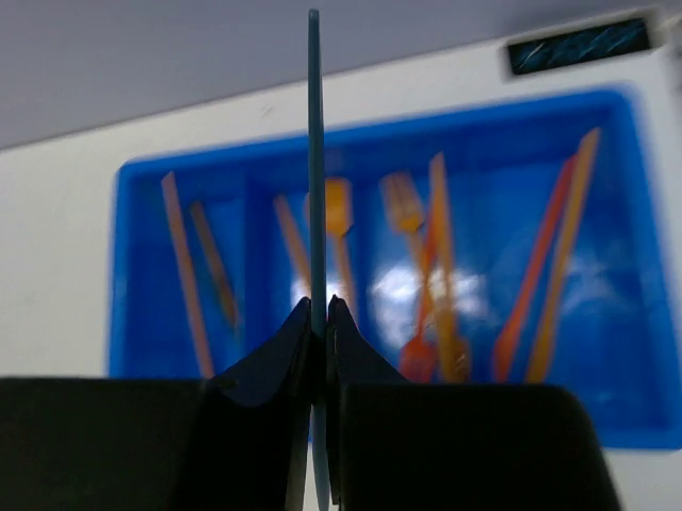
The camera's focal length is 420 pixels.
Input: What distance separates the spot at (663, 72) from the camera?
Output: Somewhere near 30.8 centimeters.
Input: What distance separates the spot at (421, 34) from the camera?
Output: Somewhere near 33.2 centimeters.
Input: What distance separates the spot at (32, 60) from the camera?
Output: Somewhere near 33.1 centimeters.
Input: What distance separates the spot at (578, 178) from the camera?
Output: Somewhere near 30.1 centimeters.
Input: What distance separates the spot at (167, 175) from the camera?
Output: Somewhere near 31.0 centimeters.
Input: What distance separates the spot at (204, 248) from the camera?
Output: Somewhere near 36.6 centimeters.
